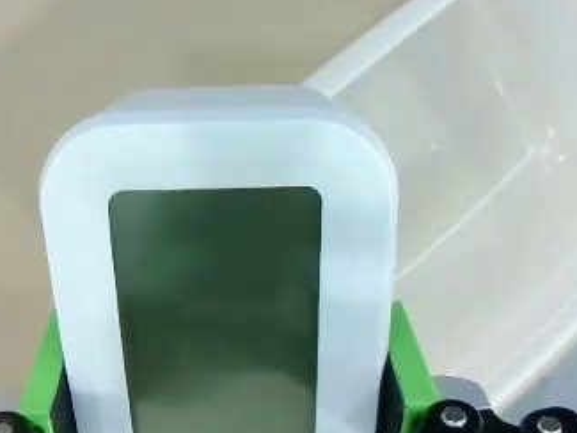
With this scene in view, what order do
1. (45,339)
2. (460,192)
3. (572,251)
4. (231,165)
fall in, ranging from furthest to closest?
(460,192)
(572,251)
(45,339)
(231,165)

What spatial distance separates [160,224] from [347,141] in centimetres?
3.4

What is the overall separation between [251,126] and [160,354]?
4.5 centimetres

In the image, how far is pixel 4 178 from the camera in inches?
13.69

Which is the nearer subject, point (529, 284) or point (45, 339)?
point (45, 339)

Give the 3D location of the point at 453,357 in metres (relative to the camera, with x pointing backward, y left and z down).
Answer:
(-0.382, -0.102, 0.087)

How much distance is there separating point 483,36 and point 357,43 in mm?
103

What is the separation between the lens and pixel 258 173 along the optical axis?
0.345 feet

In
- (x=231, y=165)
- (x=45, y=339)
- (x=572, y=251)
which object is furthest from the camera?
(x=572, y=251)

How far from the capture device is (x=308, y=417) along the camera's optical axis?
0.121 metres

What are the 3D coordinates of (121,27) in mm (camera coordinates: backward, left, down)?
(-340, 92, -105)

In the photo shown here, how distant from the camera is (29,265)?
0.367 meters

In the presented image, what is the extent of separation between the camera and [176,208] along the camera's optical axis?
106 mm

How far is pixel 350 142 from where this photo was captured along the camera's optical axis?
4.13 inches

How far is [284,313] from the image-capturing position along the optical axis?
0.114 m

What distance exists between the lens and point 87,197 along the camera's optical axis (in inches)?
4.11

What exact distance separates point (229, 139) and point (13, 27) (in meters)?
0.278

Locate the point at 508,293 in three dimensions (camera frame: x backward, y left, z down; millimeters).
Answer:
(-396, -141, 51)

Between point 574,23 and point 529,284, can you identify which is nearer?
point 574,23

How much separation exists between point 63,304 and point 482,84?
35.8 centimetres

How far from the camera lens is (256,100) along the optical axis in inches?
4.66
